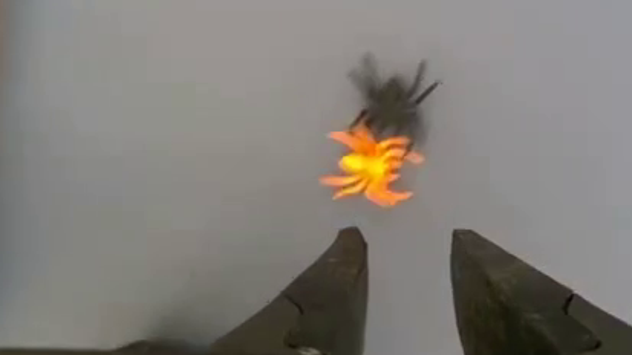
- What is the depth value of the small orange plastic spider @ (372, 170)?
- Approximately 0.175m.
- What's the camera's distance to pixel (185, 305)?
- Approximately 0.204m.
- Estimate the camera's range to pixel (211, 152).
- Approximately 0.189m.
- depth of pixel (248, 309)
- Approximately 0.198m.
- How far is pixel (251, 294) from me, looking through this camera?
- Approximately 0.197m.
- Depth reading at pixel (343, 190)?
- Approximately 0.180m.
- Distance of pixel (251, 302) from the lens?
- Approximately 0.197m.
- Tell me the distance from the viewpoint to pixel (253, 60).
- Approximately 0.179m.
